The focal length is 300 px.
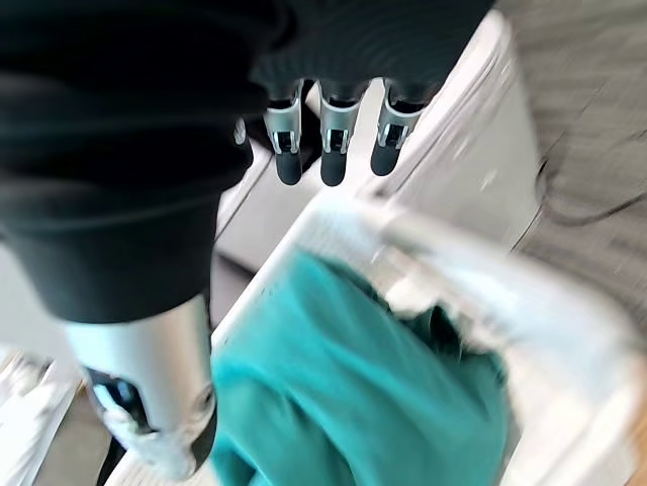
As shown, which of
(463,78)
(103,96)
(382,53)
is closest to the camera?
(103,96)

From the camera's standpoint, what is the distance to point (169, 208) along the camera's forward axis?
4.5 centimetres

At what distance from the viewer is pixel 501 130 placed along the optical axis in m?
0.41

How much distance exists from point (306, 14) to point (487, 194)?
47.5 centimetres

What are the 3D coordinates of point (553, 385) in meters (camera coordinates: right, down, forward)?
(0.149, 0.082, 0.189)

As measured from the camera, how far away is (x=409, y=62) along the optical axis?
0.07 m

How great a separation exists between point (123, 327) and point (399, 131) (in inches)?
5.39

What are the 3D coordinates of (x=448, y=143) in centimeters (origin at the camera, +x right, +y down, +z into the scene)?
(16.7, -14.0, 38.3)

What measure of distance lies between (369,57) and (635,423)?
0.677ft

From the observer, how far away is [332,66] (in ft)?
0.21

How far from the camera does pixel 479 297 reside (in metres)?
0.23

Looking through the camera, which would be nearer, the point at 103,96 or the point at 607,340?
the point at 103,96

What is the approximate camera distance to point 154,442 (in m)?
0.06

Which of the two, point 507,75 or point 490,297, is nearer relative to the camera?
point 490,297

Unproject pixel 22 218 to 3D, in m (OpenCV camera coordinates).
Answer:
(-0.038, -0.005, 0.040)

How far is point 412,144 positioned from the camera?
0.36 metres

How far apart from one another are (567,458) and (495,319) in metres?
0.09

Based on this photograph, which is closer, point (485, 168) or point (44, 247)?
point (44, 247)

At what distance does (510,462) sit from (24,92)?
10.10 inches

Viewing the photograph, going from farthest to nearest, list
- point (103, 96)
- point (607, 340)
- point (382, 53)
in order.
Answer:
1. point (607, 340)
2. point (382, 53)
3. point (103, 96)

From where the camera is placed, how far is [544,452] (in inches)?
6.74

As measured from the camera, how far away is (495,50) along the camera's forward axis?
36.7 centimetres

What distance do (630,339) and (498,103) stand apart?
1.106 feet
